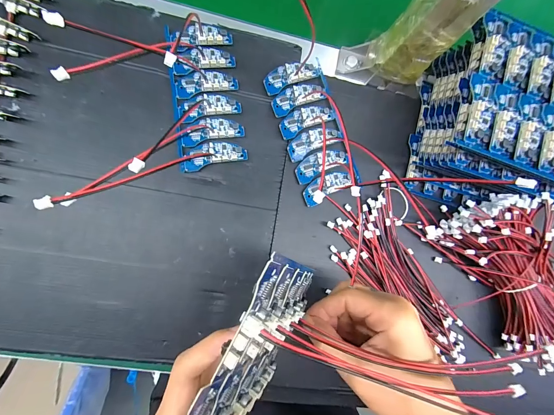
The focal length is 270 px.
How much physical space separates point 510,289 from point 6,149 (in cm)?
55.0

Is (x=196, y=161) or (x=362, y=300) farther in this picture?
(x=196, y=161)

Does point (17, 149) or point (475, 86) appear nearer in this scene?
point (475, 86)

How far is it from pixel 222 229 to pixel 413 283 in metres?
0.22

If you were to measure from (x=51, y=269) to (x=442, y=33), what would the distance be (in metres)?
0.42

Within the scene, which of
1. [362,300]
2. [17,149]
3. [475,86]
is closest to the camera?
[362,300]

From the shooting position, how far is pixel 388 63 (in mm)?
283

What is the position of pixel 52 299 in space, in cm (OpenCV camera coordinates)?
(-21.1, 8.6, 25.4)

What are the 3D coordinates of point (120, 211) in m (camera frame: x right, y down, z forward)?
(-0.157, 0.004, 0.271)

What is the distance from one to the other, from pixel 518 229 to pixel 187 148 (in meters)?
0.36

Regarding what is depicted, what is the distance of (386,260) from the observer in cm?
30.2

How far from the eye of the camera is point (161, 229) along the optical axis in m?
0.27

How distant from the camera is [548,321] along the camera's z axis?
0.29 meters

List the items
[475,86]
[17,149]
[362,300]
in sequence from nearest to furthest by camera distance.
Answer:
[362,300], [475,86], [17,149]

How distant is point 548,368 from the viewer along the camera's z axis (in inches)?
11.40

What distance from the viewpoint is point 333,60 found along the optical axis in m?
0.33

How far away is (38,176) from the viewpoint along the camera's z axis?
0.870 feet

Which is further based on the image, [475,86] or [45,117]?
[45,117]

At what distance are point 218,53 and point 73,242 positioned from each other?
0.24 metres

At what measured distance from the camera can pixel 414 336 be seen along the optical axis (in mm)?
180

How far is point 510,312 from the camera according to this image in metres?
0.31

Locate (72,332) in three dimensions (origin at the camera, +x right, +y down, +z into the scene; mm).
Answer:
(-193, 118, 254)

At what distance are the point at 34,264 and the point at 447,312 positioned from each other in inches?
17.17
